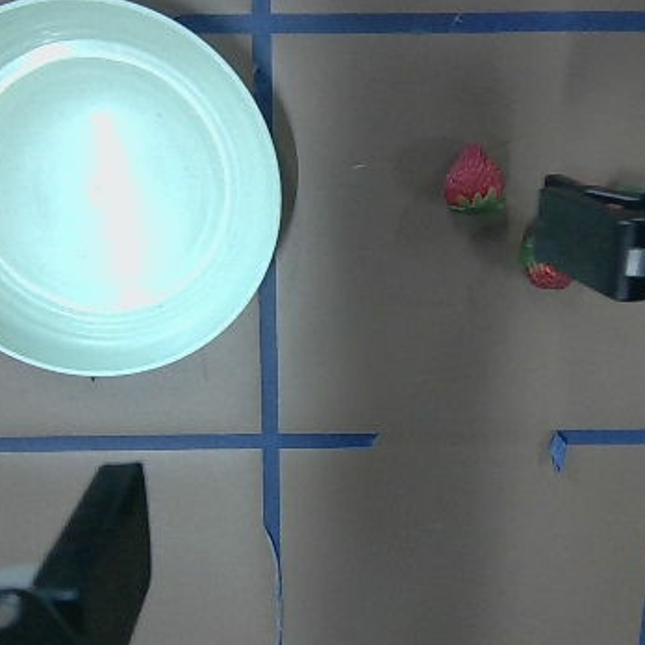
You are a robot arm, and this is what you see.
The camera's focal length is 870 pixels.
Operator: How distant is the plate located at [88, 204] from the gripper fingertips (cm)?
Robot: 34.5cm
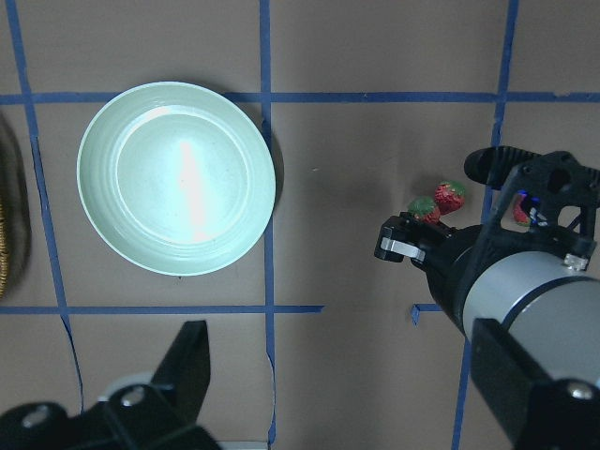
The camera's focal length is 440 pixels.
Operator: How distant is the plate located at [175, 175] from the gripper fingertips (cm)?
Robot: 34.4cm
